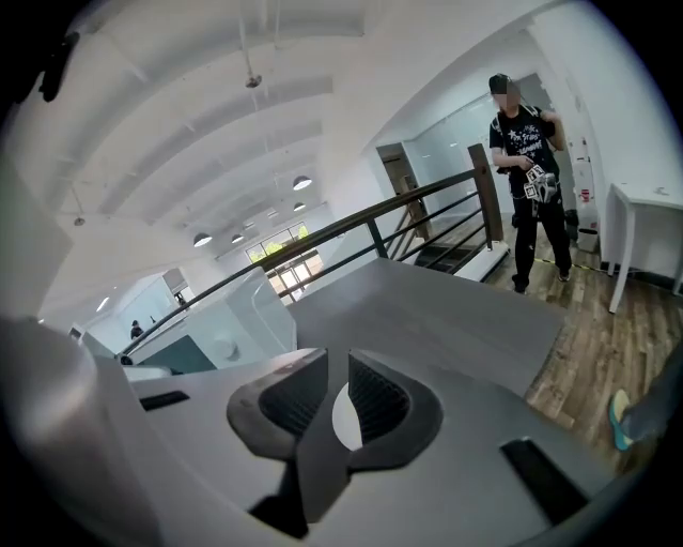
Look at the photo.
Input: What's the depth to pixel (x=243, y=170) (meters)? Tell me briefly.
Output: 3.72 metres from the camera.
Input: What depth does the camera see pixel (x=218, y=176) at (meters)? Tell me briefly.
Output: Roughly 3.34 metres.
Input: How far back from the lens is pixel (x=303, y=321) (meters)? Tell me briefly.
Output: About 0.61 metres.
